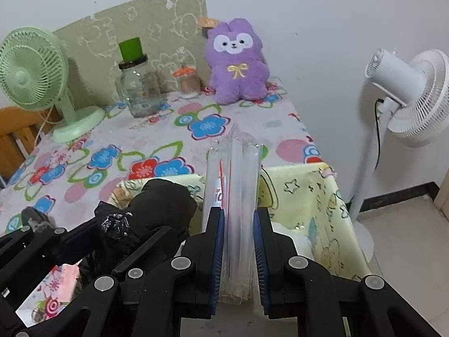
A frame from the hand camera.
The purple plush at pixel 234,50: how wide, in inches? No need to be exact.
I'd put it at 5 in.
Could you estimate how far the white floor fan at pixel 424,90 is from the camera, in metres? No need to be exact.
0.48 m, roughly.
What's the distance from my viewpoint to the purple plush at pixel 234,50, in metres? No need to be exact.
The purple plush at pixel 234,50 sits about 0.52 m away.
